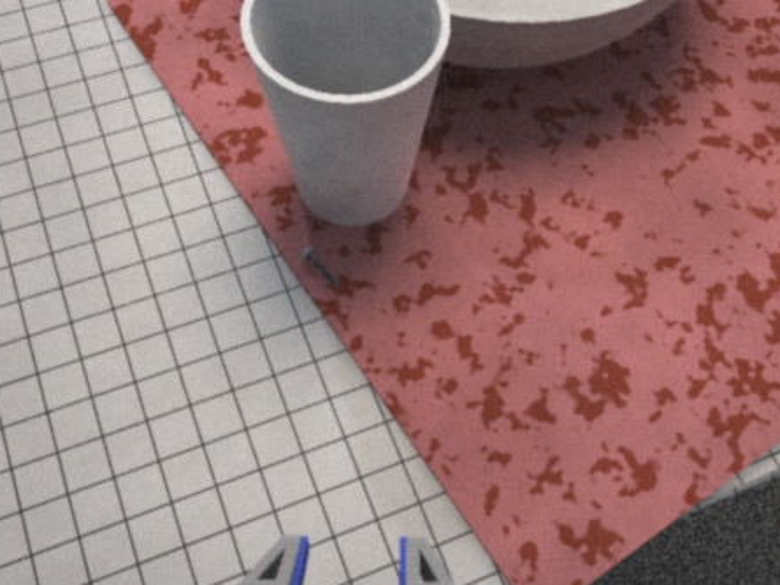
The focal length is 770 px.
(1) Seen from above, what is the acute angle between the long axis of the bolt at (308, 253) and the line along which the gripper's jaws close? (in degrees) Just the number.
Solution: 48
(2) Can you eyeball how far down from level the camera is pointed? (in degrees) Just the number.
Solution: 63
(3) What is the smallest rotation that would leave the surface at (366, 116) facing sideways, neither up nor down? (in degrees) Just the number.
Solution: 7
